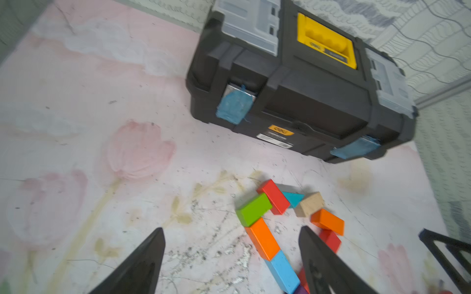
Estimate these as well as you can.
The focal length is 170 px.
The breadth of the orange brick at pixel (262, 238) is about 3.6 cm.
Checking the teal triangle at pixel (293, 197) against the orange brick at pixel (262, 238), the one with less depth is the orange brick.
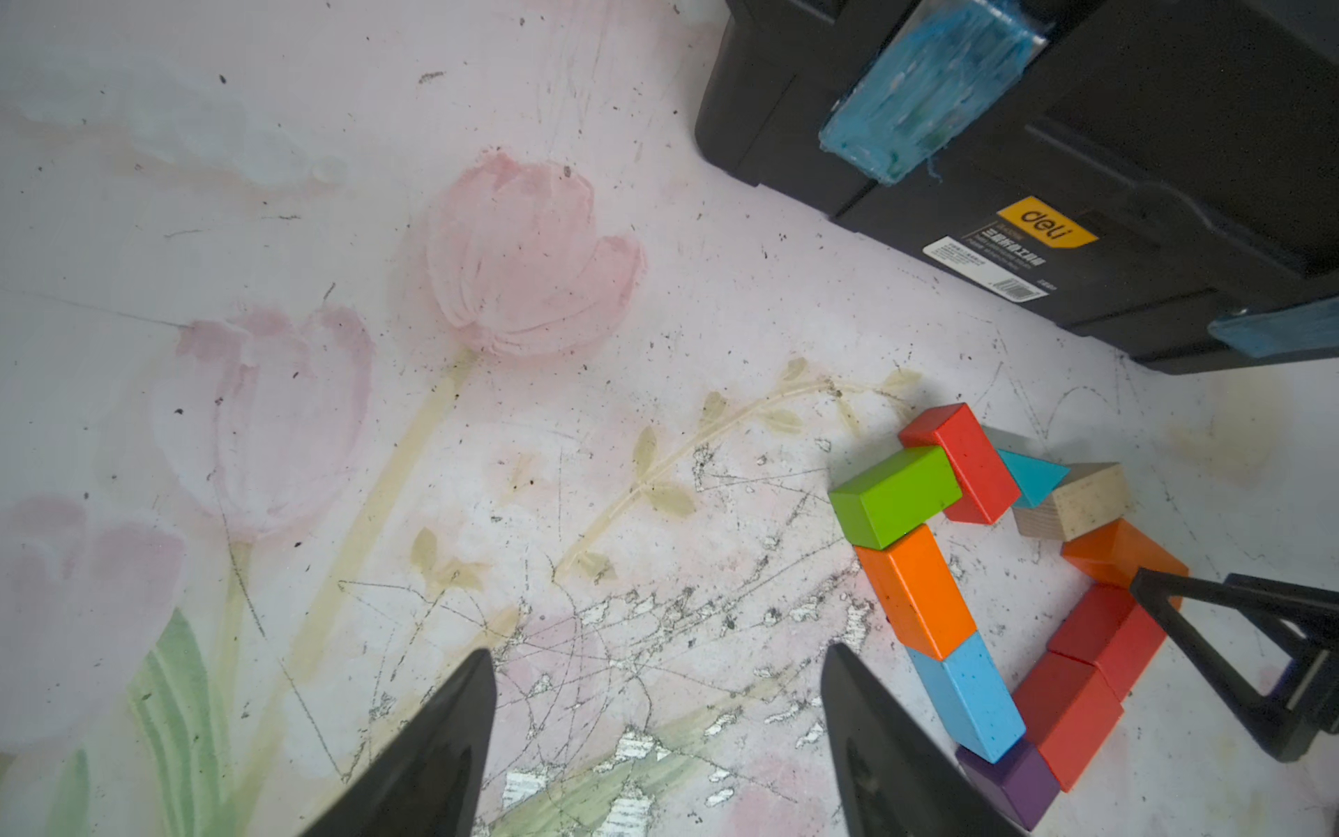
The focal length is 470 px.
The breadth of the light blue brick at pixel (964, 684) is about 3.8 cm.
